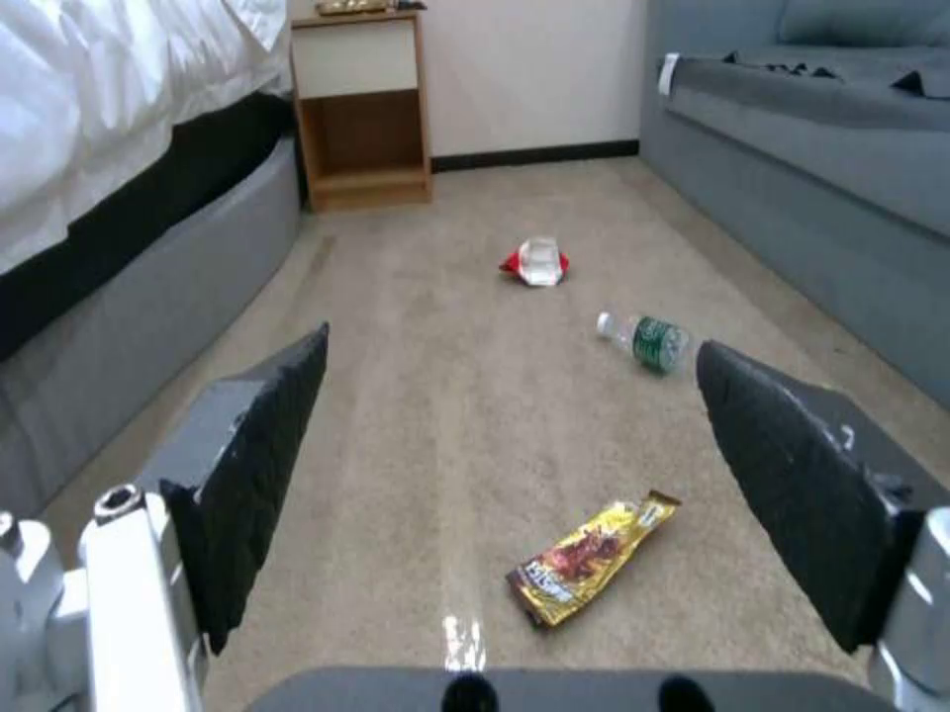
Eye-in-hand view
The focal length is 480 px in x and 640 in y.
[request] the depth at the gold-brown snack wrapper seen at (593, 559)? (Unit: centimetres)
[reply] 56.6 cm
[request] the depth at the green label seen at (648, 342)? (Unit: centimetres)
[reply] 81.2 cm
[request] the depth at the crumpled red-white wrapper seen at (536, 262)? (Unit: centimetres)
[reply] 110.6 cm
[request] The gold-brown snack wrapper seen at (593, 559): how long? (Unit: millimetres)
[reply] 209 mm
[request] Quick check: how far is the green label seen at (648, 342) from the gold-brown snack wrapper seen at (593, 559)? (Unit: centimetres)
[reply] 35.0 cm
